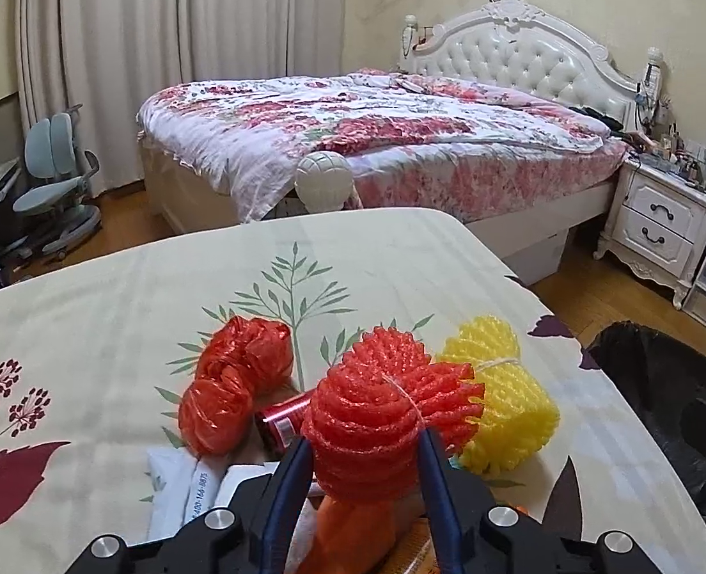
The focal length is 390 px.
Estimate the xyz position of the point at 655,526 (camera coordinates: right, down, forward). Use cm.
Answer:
(16.5, 12.1, 13.4)

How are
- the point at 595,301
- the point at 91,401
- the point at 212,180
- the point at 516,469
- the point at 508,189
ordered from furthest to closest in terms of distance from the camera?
the point at 595,301 → the point at 508,189 → the point at 212,180 → the point at 91,401 → the point at 516,469

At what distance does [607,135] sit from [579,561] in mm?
1878

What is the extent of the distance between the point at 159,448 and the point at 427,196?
73.6cm

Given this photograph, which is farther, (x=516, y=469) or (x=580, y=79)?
(x=580, y=79)

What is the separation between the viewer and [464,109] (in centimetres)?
126.8

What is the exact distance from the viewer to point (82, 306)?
28.2 cm

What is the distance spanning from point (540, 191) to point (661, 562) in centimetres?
116.0

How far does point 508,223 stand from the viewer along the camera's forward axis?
1.07m

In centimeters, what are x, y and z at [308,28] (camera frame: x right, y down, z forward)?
(-36.0, -211.6, 266.8)

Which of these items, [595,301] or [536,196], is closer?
[536,196]

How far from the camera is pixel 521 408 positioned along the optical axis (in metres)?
0.15

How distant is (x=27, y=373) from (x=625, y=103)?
2.44 meters

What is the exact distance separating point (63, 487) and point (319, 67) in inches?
133.07

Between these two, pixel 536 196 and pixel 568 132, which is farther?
pixel 568 132

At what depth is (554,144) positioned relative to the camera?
3.653 ft

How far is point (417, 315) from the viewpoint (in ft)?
0.89

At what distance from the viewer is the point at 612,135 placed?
4.871 feet

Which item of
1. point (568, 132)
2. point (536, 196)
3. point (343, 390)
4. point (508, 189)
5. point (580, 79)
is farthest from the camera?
point (580, 79)

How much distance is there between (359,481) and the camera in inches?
4.19

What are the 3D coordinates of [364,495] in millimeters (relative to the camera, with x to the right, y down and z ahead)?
(4, 64, 109)

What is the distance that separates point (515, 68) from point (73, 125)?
2673mm

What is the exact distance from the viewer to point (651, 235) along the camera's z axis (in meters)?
1.43
